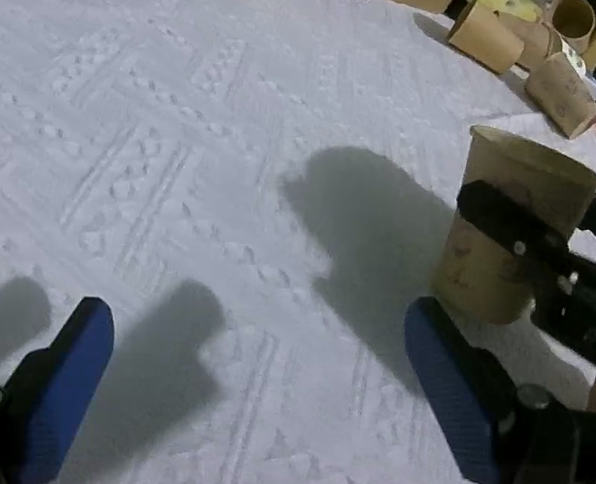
Query: I want to know how far the spot at [128, 356] is from the camera. I need it in cm. No need to be exact.
Result: 16
Query: Need the closer of the spot at [585, 98] and the spot at [363, 430] to the camera.
Result: spot at [363, 430]
Query: Which one is farther, camera-wise: the spot at [565, 120] or the spot at [460, 351]?
Result: spot at [565, 120]
Query: Need the camera-distance difference: the spot at [285, 278] minus the spot at [52, 436]. I need it in cm. No need to be exact.
Result: 14
Query: Work out how far the spot at [128, 356] is from the spot at [52, 436]. I need it in cm. No need to be exact.
Result: 9
Query: Could you work out the distance between the spot at [585, 98] and the spot at [363, 430]? I need it in cm. No need to be exact.
Result: 46
Query: Distance from the spot at [285, 278] to the spot at [565, 120]? I need it in cm. No need to be exact.
Result: 42
